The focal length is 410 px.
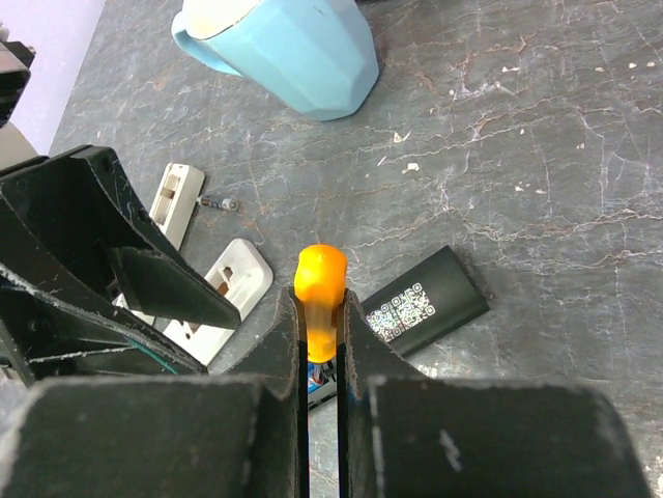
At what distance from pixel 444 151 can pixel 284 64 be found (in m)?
0.105

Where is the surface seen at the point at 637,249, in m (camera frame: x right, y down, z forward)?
(0.135, 0.000, 0.176)

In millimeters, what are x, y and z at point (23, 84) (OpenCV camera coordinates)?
(-135, -73, 177)

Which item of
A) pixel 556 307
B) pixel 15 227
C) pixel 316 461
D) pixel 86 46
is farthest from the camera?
pixel 86 46

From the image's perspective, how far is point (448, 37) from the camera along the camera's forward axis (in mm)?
258

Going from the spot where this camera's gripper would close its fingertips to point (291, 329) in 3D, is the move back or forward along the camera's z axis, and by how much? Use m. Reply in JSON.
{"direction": "back", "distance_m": 0.037}

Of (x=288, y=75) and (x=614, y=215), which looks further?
(x=288, y=75)

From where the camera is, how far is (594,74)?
204 mm

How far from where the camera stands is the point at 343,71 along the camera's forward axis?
242 mm

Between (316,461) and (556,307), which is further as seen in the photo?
(316,461)

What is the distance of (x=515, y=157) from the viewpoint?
21.6 cm

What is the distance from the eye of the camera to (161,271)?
0.744 feet

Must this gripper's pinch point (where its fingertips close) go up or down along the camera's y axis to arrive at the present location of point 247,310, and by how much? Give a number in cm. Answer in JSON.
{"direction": "down", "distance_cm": 2.4}

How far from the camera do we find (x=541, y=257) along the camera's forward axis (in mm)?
197

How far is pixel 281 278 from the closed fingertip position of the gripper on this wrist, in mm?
140

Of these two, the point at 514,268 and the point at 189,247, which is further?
the point at 189,247

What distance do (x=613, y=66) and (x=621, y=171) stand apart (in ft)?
0.186

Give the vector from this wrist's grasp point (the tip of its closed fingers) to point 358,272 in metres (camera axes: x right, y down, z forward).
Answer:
(0.020, -0.004, 0.102)

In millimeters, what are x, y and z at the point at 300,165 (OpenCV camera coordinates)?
(-21, -63, 302)

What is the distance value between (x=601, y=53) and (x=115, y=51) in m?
0.588

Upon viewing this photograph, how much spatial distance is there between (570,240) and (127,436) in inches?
8.17

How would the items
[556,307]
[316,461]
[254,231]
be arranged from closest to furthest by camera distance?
[556,307] → [316,461] → [254,231]

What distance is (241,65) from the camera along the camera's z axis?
0.224m

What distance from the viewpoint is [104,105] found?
531 millimetres

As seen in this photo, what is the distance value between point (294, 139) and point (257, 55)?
0.102m

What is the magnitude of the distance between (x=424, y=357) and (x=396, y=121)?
14.9 cm

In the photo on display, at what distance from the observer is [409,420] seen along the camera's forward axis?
3.6cm
